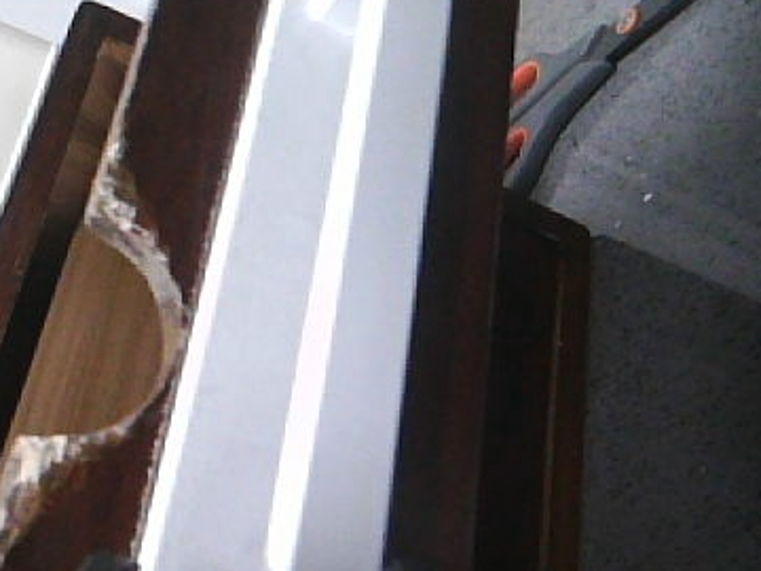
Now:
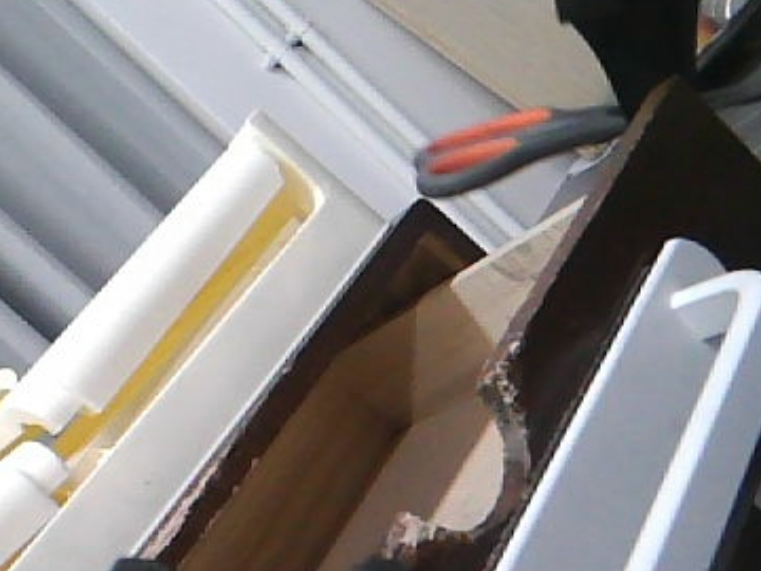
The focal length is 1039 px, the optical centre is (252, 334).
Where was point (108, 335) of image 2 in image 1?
out of view
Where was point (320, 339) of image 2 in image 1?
[13, 216]
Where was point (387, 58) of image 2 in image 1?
out of view
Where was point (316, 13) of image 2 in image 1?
out of view
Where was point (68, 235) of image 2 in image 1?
out of view
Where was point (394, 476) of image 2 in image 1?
hidden
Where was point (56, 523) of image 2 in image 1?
out of view
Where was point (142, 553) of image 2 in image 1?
out of view
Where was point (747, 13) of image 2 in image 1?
out of view
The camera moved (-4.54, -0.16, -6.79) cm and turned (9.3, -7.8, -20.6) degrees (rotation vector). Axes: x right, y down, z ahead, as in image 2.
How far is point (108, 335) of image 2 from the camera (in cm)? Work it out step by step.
In image 1: out of view, so can't triangulate
Depth by eye ~ 35.5 cm
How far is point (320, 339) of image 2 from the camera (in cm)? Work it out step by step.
In image 1: (13, 216)
Lens distortion: small
Without the rotation = (13, 216) rotated by (-9.3, 7.8, 20.6) degrees = (182, 333)
Shift in x = 182 - 320 = -138 px
Pixels from centre = 182 - 252 = -70 px
Depth = (focal length * move right - pixels from centre * move ahead) / shift = (1039 * (-4.54) - (-70) * (-6.79)) / (-138) = (-4717.06 - 475.3) / (-138) = -5192.36 / (-138) = 37.6 cm
